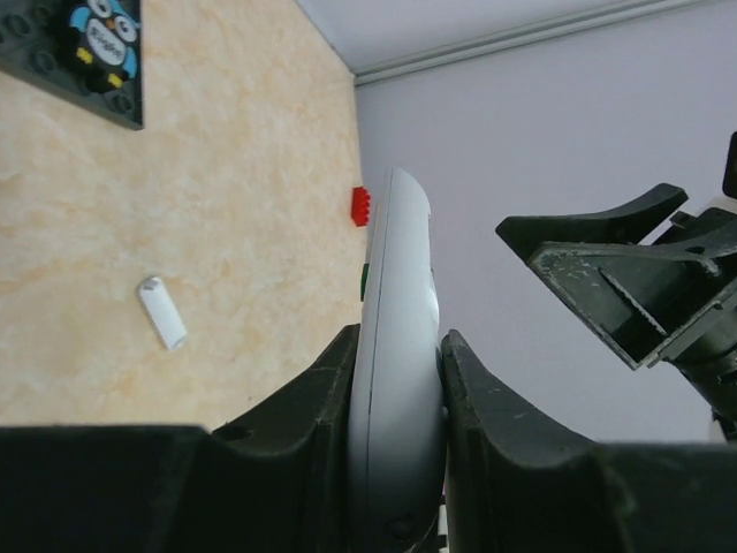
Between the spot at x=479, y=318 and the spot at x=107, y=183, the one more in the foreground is the spot at x=107, y=183.
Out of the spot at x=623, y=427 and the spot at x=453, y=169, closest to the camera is the spot at x=623, y=427.
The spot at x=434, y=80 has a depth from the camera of 38.1 inches.
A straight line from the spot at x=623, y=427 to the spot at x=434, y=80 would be 28.5 inches long.
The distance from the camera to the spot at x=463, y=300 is 35.8 inches.
